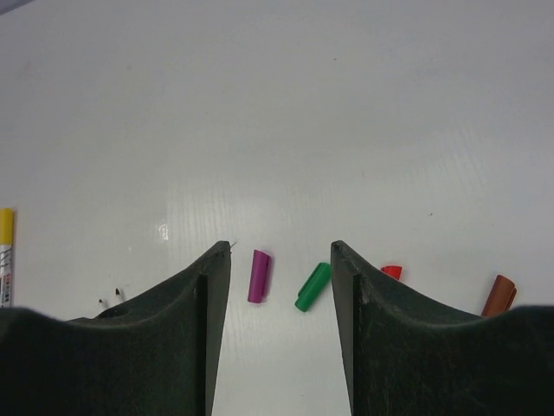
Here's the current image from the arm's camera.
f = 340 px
Input: Which is nearer to the fingers' tips: the green cap @ 320,276 or the yellow pen? Use a full sentence.
Output: In the comparison of the green cap @ 320,276 and the yellow pen, the gripper's nearest is the green cap.
Input: Is the purple cap @ 262,260 to the gripper's left or to its right? Use a full sentence.
Output: In the photo, the purple cap @ 262,260 is found to the left of the gripper.
Input: Tell me the along-axis distance from the gripper's tips to the purple cap @ 262,260. Use a full sentence.
Output: In the gripper's forward direction, the gap from the tips to the purple cap @ 262,260 measures 2.4 inches.
